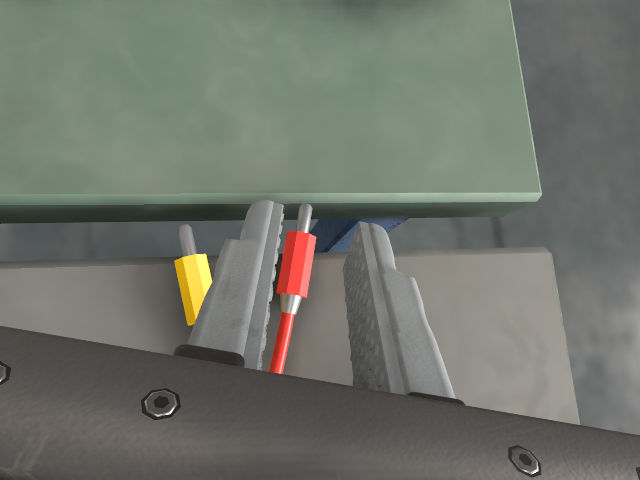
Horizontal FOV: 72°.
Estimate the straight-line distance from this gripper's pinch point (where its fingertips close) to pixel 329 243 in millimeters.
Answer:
295

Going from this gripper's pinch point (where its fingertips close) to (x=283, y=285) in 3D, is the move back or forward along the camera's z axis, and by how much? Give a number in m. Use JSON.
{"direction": "forward", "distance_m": 0.041}

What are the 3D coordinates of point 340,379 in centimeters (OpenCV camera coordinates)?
(0.9, 6.3, 20.1)

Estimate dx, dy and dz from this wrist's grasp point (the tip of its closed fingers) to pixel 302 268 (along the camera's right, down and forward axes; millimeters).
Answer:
(-6, 14, 43)

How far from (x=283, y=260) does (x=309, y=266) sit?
1.2 centimetres

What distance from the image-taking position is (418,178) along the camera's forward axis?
0.229 meters

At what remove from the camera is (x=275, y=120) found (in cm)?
22.2

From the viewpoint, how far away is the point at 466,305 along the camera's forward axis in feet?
0.719

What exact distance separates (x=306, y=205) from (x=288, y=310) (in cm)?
4.9

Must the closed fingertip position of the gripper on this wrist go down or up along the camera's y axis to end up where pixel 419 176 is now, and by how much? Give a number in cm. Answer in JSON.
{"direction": "up", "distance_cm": 3.2}

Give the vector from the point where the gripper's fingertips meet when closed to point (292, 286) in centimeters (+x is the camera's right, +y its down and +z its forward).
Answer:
(-1.0, 2.1, 4.0)

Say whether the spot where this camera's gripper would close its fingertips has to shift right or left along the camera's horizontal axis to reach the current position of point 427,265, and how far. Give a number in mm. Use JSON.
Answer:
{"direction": "right", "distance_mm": 55}

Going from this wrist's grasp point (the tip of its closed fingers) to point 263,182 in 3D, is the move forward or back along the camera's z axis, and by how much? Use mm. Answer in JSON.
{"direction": "forward", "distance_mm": 62}

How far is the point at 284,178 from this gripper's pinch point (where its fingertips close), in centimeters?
7.2

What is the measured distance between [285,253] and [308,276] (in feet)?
0.048

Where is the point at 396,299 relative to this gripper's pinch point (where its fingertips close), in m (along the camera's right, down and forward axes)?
(0.021, 0.016, -0.041)

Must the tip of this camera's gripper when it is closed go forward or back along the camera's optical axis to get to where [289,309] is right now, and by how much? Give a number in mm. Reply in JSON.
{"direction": "forward", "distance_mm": 41}

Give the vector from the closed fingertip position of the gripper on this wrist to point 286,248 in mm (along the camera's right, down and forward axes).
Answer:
(-13, 5, 46)

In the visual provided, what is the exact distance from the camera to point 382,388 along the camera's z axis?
0.090 m

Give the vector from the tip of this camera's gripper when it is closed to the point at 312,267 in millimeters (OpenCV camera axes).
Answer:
(-2, 14, 57)
